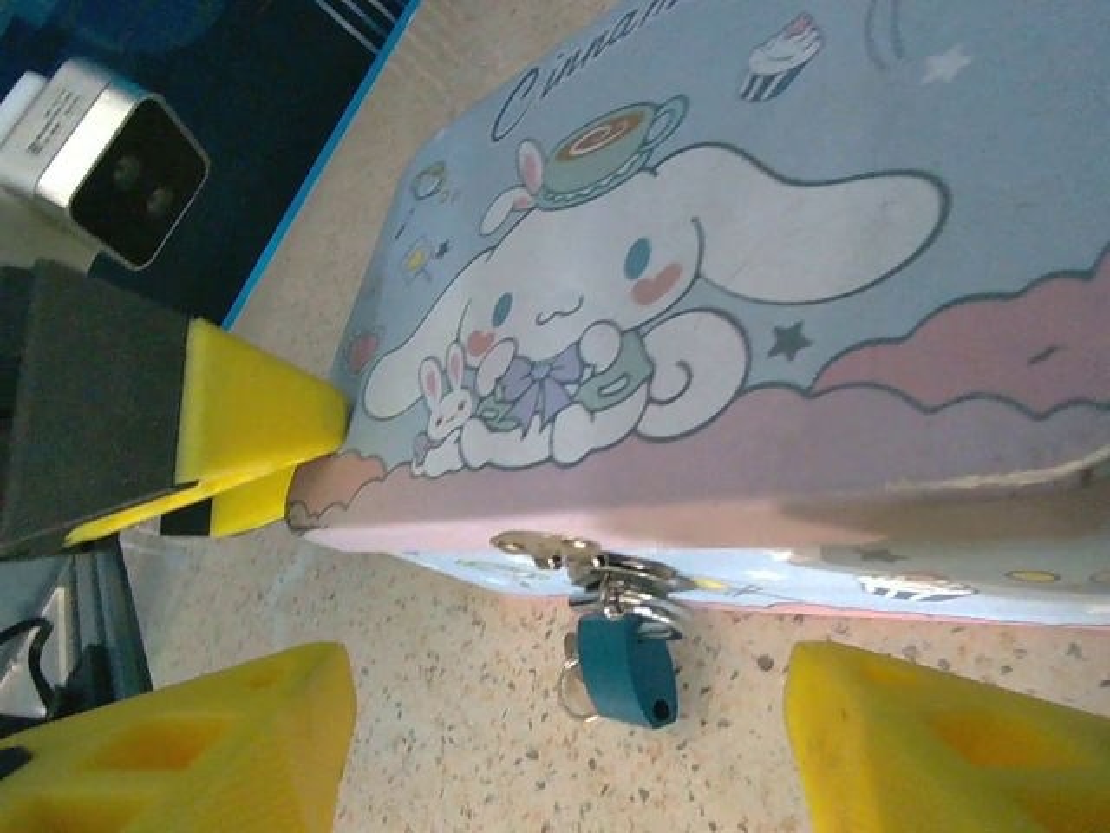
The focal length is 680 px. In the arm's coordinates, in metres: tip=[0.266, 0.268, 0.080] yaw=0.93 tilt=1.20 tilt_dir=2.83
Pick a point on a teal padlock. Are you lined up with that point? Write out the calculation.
Teal padlock: at (625, 674)
Spot straight below the gripper: (567, 675)
Offset right in the image ≈ -0.024 m (measured parallel to the ground, though from here the point appears right of the landing spot)
Offset up in the image ≈ 0.014 m
Image right, in the arm's axes = (cos(yaw), sin(yaw)) = (cos(0.93), sin(0.93)) = (0.598, 0.802)
Image up, in the arm's axes = (-sin(yaw), cos(yaw)) = (-0.802, 0.598)
Move = offset right × image right + offset up × image up = -0.024 × (0.598, 0.802) + 0.014 × (-0.802, 0.598) = (-0.026, -0.011) m
New position = tip + move = (0.266, 0.268) + (-0.026, -0.011) = (0.240, 0.257) m
Length of the move = √((-0.026)² + (-0.011)²) = 0.028 m
Lined up (within 0.02 m)? 0.028 ≥ 0.02, so no
